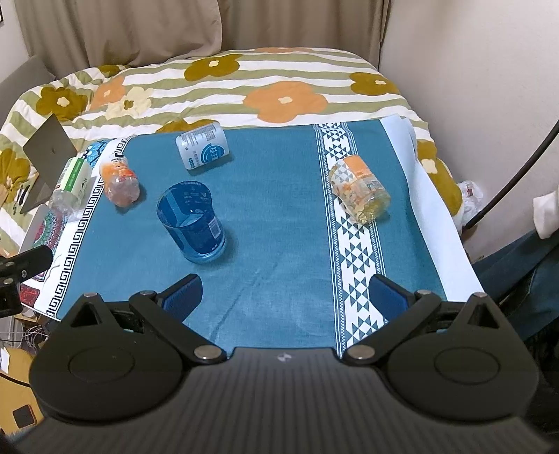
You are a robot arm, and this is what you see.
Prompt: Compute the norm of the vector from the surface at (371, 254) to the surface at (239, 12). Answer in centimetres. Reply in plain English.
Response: The 3D distance between the surface at (371, 254) and the surface at (239, 12) comes to 142.0 cm.

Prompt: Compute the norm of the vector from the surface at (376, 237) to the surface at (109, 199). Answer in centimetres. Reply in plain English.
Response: The 3D distance between the surface at (376, 237) and the surface at (109, 199) comes to 39.2 cm.

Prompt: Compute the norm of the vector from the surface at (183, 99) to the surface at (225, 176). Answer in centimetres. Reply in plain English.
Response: The 3D distance between the surface at (183, 99) and the surface at (225, 176) comes to 70.0 cm.

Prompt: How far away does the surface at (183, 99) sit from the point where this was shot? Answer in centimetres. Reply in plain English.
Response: Relative to the camera, the surface at (183, 99) sits at a depth of 89.6 cm.

